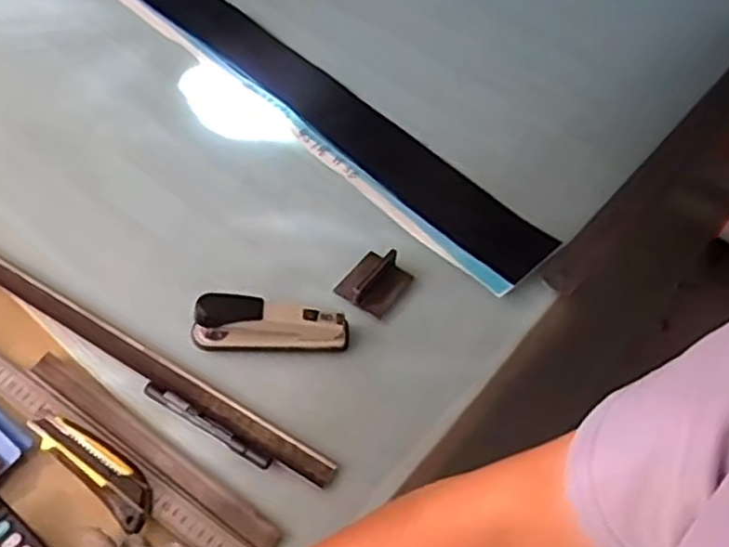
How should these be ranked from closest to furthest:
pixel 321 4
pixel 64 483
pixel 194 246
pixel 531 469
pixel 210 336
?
pixel 531 469 < pixel 64 483 < pixel 210 336 < pixel 194 246 < pixel 321 4

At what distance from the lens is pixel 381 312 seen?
2.464 feet

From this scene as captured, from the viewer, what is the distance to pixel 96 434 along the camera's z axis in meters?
0.640

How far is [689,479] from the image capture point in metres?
0.285

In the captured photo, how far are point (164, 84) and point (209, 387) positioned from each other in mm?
420

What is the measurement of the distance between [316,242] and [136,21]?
17.49 inches

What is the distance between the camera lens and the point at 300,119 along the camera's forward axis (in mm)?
890

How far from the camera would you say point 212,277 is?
76.9cm

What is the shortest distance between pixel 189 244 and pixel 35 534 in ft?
1.071

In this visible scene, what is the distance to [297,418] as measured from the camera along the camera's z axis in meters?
0.670

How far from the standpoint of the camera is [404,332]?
29.45 inches

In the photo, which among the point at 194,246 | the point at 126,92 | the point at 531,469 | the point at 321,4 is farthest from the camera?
the point at 321,4

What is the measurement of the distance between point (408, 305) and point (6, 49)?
63.1 cm

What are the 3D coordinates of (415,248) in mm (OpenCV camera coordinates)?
(56, -28, 805)

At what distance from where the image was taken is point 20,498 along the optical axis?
61.0 centimetres

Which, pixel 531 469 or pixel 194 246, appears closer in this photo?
pixel 531 469

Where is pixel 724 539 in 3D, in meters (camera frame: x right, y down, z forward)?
(0.118, 0.087, 0.244)

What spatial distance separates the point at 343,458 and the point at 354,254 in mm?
237

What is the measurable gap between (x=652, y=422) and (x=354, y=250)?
0.519m

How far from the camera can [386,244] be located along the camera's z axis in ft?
2.638

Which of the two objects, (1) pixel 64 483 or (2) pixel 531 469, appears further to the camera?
(1) pixel 64 483

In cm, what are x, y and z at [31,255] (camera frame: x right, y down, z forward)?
(-36.0, -1.9, 76.4)
